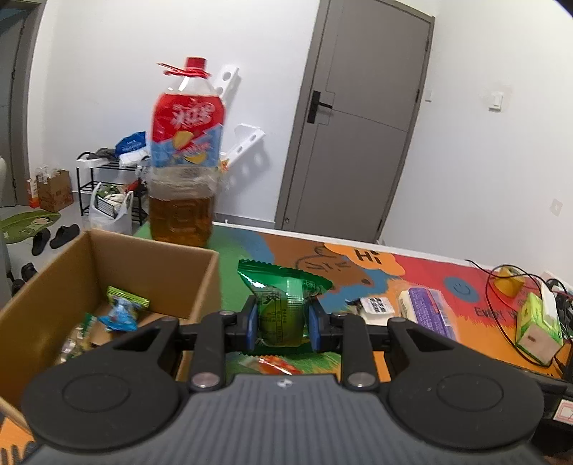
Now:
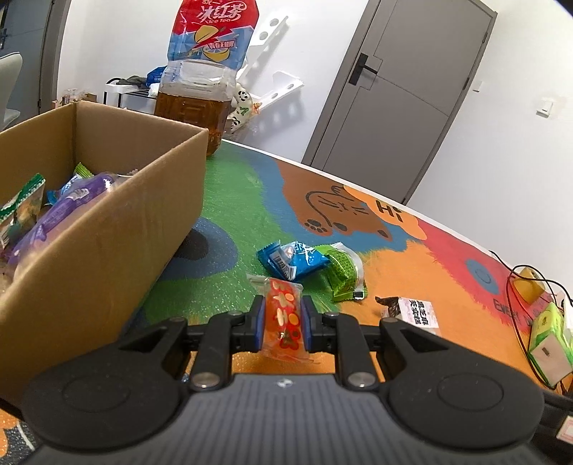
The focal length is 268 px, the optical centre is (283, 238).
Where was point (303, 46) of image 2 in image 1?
[257, 96]
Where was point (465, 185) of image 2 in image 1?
[435, 195]
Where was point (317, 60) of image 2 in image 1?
[273, 107]
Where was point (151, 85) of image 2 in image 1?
[120, 156]
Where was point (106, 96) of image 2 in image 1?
[78, 172]
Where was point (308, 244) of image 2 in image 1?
hidden
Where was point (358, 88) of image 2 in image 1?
[317, 125]
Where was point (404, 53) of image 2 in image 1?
[354, 82]
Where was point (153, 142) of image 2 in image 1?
[173, 264]
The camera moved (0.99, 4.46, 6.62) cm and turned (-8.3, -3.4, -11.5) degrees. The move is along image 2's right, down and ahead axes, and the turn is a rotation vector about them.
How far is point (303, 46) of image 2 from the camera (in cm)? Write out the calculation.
Same point in image 1: (257, 96)
Lens distortion: too large to triangulate
Depth by eye ~ 136.9 cm
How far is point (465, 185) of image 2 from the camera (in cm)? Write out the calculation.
Same point in image 1: (435, 195)
Lens distortion: too large to triangulate
Depth by eye ~ 123.2 cm
